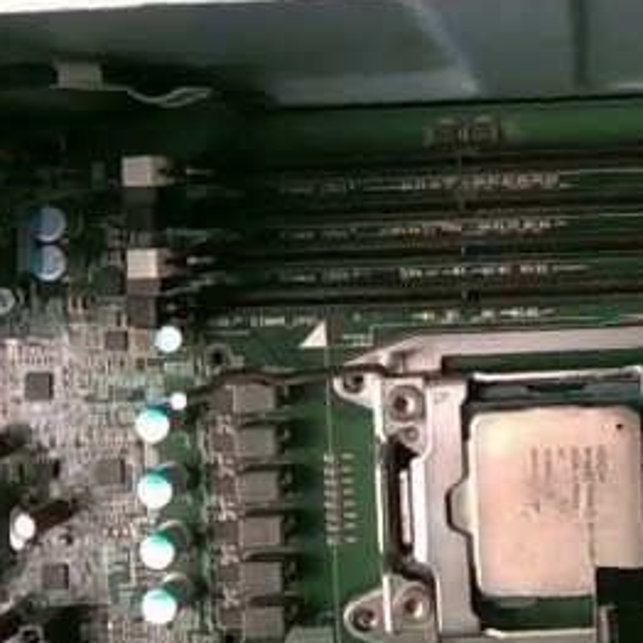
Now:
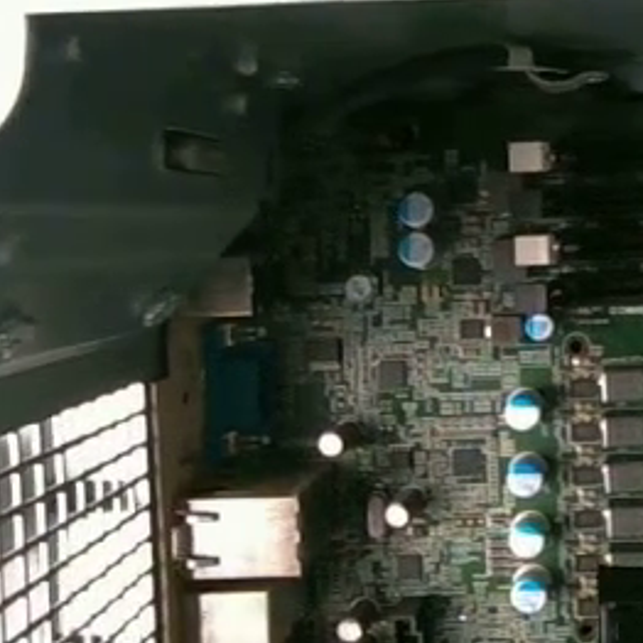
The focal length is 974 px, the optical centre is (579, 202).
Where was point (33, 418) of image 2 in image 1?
out of view
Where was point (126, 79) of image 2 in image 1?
out of view
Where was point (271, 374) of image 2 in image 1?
out of view
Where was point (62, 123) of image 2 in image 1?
out of view
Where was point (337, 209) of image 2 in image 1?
out of view
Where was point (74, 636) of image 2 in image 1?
out of view
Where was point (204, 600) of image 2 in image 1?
out of view
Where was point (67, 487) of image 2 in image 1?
out of view
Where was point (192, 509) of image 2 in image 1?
out of view
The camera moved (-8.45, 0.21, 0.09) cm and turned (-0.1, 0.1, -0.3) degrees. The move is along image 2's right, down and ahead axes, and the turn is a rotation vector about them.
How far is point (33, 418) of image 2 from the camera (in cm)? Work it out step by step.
Match in image 1: out of view, so can't triangulate
Depth by eye ≈ 15.0 cm
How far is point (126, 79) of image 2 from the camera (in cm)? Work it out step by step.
Match in image 1: out of view, so can't triangulate
Depth by eye ≈ 12.4 cm
